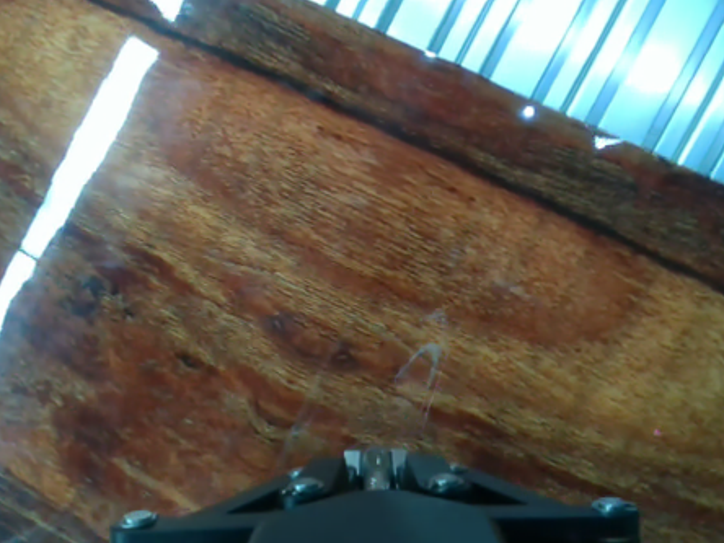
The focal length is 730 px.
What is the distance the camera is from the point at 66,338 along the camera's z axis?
0.543 metres

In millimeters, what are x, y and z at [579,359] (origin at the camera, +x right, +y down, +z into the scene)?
(144, 58, 482)

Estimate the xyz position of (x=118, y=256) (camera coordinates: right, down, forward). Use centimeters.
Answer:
(-17.4, -1.1, 53.5)

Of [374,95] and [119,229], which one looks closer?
[374,95]

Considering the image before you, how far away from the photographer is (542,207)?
0.486 metres

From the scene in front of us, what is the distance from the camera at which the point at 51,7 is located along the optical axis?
1.775ft

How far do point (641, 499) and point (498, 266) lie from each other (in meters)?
0.176

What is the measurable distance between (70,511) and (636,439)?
0.400 metres

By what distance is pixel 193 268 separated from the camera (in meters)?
0.525

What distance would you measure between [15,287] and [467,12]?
378 mm

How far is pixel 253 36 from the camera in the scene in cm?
51.7

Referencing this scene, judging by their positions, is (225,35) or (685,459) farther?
(225,35)

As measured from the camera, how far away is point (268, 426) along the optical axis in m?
0.517

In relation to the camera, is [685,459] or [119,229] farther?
[119,229]

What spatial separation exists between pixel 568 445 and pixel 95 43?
43.3cm

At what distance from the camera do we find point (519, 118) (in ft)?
1.600

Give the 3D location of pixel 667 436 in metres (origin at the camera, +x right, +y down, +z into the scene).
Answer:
(0.197, 0.106, 0.472)

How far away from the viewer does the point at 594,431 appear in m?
0.480

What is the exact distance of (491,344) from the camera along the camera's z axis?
1.613 feet

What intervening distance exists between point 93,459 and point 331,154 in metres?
0.278

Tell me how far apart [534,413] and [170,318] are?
0.261m
